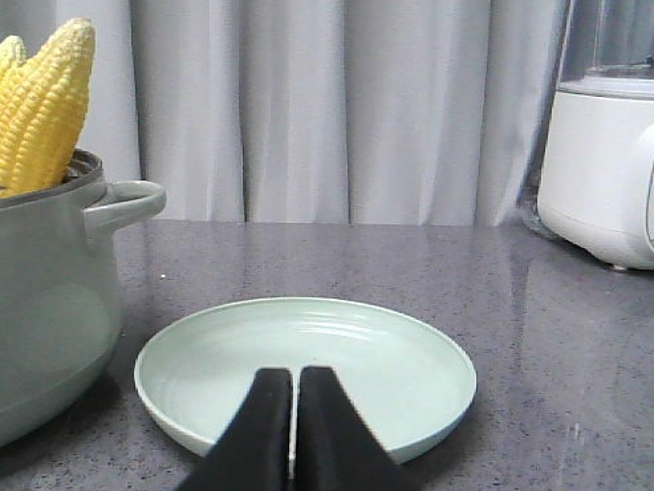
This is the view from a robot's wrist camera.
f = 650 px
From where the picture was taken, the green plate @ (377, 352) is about 43.4 cm away.
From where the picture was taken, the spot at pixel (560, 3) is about 72.6 cm away.
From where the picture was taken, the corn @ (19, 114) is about 31.4 cm away.
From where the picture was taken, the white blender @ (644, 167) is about 59.2 cm away.
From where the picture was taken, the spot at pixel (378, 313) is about 46.3 cm away.
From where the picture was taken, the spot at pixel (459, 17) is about 73.0 cm away.
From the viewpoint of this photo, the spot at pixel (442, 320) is 52.5 cm away.
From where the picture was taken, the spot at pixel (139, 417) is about 37.0 cm away.
